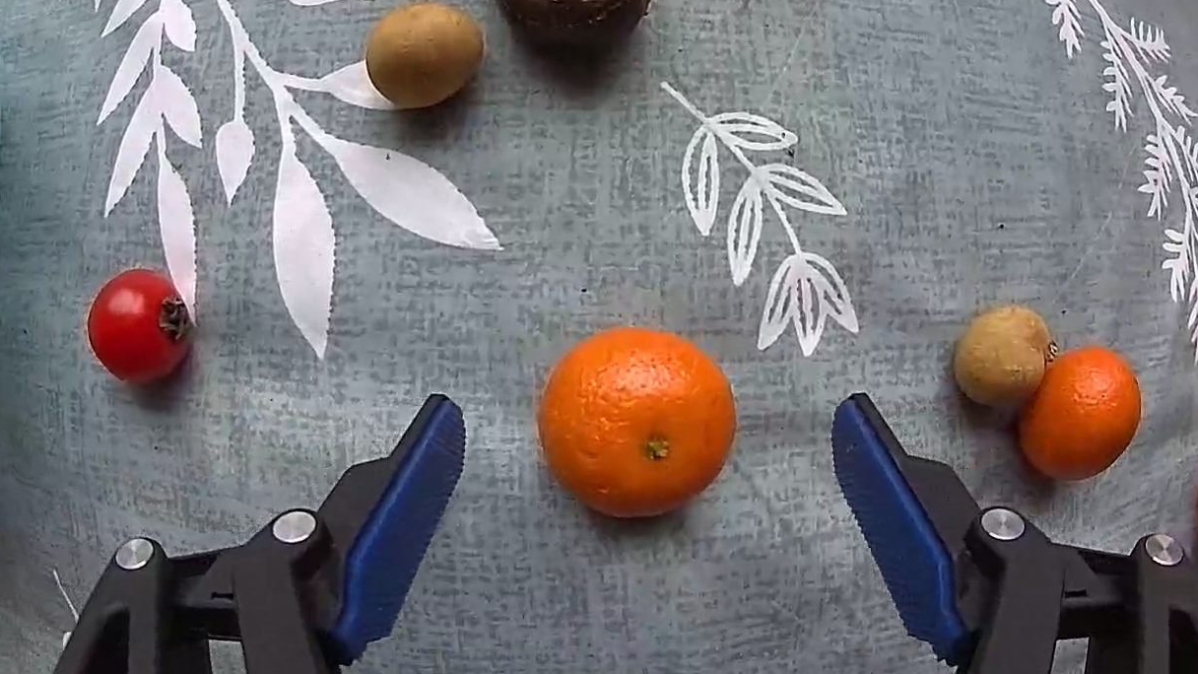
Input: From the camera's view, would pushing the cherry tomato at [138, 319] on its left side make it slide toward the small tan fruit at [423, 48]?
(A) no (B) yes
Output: B
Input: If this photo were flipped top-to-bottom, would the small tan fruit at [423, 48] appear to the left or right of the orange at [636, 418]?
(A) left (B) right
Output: A
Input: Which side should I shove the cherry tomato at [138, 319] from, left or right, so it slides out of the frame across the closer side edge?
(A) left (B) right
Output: B
